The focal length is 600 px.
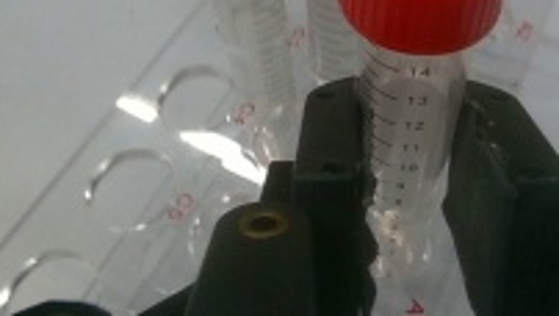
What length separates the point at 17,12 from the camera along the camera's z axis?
0.254 m

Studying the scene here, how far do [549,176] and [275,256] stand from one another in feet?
0.112

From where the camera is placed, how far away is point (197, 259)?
190 millimetres

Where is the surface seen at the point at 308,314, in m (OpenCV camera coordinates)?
(0.003, 0.015, 0.058)

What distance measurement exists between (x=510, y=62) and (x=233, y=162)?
107 millimetres

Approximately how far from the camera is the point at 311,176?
76 mm

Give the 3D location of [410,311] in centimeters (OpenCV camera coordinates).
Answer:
(3.8, 4.4, 17.4)

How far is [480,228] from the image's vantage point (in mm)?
82

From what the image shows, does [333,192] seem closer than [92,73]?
Yes

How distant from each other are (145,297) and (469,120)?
12.9cm

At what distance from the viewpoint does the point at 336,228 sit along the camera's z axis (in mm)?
77

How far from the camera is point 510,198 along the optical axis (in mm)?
71

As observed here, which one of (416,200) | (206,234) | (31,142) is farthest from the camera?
(31,142)

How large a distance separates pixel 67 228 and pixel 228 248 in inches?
5.74

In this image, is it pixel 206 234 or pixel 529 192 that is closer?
pixel 529 192

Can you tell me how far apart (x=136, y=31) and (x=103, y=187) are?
0.069m

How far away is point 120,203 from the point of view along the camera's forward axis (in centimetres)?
20.4

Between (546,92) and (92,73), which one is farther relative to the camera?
(92,73)

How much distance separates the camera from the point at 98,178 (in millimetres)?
210

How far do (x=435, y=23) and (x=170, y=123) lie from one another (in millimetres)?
171

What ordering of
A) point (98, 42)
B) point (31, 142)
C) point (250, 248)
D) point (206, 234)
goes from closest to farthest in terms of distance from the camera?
1. point (250, 248)
2. point (206, 234)
3. point (31, 142)
4. point (98, 42)

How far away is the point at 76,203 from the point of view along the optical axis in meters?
0.206

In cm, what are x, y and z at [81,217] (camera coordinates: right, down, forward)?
(-6.2, 1.8, 20.3)
